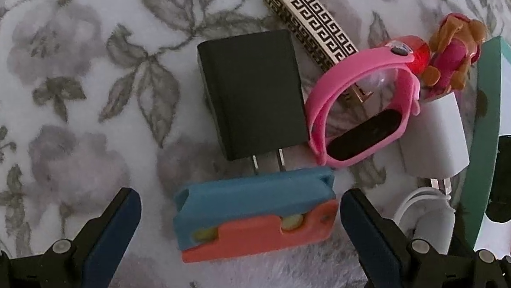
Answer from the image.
Q: A mislabeled point sits on the black charger although it was supposed to mark the pink watch. Is the mistake an offset to the right or left?
A: left
Q: Say the pink watch is blown rightward. Does it drift toward the edge or the middle of the image?
A: the edge
